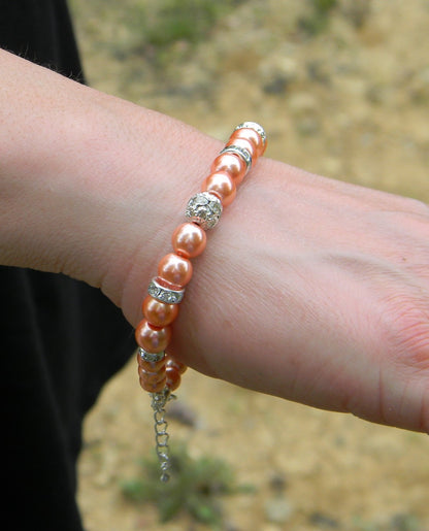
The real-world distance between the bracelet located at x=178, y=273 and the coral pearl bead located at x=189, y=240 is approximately 0.8 cm.
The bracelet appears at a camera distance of 23.0 cm.
